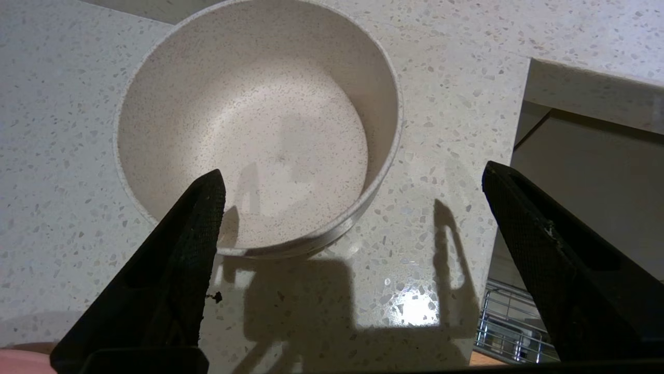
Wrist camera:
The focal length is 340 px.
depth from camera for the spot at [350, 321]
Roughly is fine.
15 cm
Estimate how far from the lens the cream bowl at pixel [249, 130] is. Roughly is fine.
17 cm
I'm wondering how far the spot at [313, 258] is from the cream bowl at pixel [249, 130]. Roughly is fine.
7 cm
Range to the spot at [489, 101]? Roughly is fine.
17 cm
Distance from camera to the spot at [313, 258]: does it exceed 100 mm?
Yes
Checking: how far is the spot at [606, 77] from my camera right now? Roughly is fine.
18 cm
